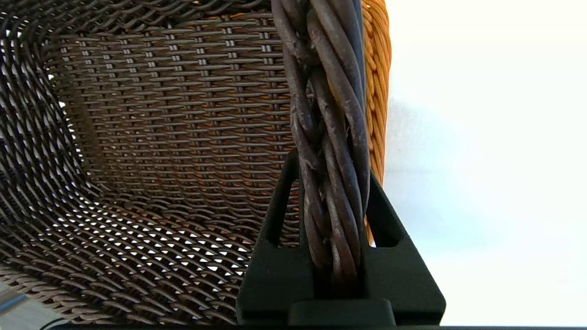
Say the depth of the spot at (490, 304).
approx. 302 millimeters

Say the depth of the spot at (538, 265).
approx. 279 millimeters

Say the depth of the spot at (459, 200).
approx. 292 millimeters

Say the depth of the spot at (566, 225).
approx. 264 millimeters

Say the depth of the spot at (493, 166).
approx. 274 millimeters

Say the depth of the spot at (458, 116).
approx. 276 millimeters

